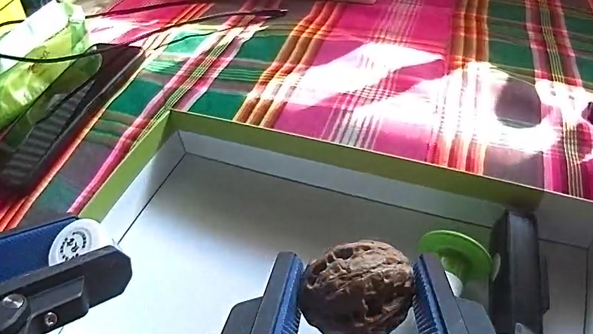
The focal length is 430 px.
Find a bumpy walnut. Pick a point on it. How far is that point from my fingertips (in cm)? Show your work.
Where the fingertips would meet: pixel (356, 276), depth ≈ 12.9 cm
Bumpy walnut: pixel (357, 292), depth ≈ 10.4 cm
Ahead = object depth - fingertip depth = 10.4 - 12.9 = -2.5 cm
Right of the fingertips ≈ 0.0 cm
Down from the fingertips ≈ -0.3 cm
Straight-line distance = sqrt(ahead^2 + right^2 + down^2) = sqrt((-2.5)^2 + 0.0^2 + (-0.3)^2) = 2.5 cm
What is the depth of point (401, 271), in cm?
10.9
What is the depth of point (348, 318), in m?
0.104
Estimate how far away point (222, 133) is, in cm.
22.6
